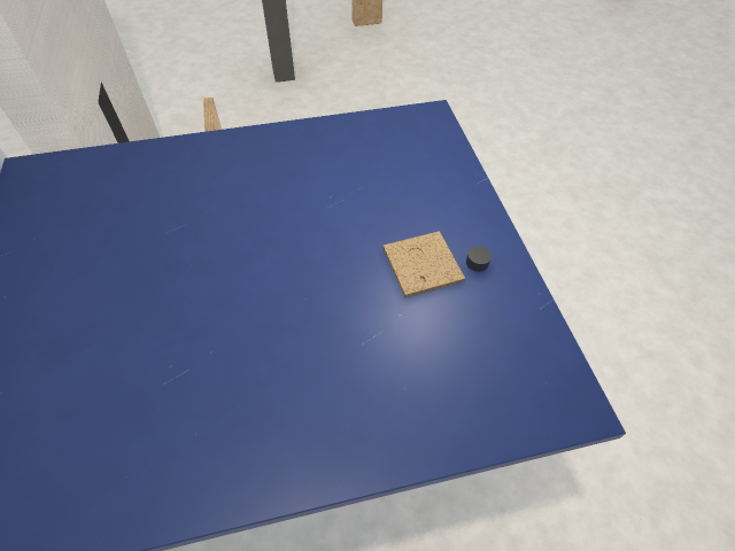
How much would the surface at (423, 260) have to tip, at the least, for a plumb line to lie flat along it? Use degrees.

85 deg

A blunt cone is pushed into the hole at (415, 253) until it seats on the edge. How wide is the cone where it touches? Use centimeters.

3.2 centimetres

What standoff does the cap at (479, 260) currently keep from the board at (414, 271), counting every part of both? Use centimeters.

2.3 centimetres

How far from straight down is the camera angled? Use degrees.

36 deg

